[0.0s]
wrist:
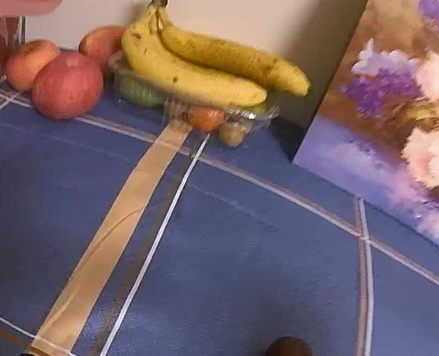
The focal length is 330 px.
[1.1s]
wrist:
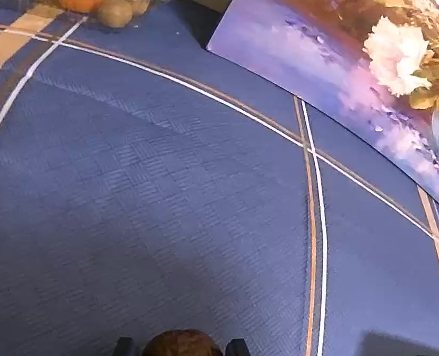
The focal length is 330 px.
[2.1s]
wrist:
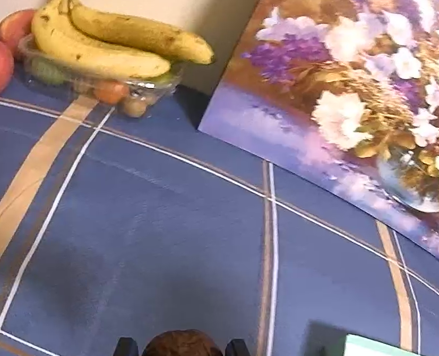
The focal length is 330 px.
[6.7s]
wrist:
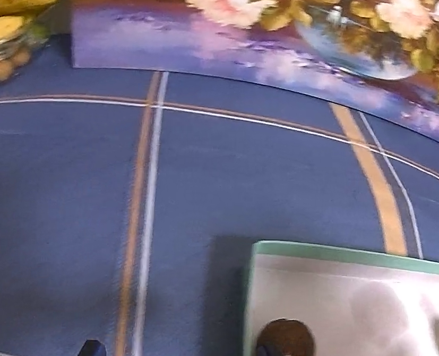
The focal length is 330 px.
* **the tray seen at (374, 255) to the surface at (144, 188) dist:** 16.8 centimetres
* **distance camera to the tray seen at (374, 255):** 20.4 centimetres
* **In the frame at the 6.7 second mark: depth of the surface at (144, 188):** 22.6 centimetres
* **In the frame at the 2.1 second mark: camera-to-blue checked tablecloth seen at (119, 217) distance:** 25.7 centimetres
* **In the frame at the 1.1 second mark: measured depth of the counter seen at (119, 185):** 15.3 centimetres
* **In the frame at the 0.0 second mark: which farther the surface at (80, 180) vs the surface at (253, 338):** the surface at (80, 180)
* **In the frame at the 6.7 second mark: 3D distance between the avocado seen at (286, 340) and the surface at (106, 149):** 18.8 centimetres
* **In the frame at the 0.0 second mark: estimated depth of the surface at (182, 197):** 28.4 centimetres
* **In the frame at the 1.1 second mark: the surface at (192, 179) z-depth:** 17.5 centimetres
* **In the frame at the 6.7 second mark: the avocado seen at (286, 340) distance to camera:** 15.0 centimetres
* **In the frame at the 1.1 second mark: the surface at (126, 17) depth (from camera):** 22.3 centimetres
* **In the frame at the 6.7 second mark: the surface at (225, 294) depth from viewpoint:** 19.0 centimetres
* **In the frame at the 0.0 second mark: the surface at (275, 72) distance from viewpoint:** 33.8 centimetres
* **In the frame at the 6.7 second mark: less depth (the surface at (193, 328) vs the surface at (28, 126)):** the surface at (193, 328)
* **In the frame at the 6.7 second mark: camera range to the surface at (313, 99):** 36.6 centimetres
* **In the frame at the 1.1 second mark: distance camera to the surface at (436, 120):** 29.6 centimetres
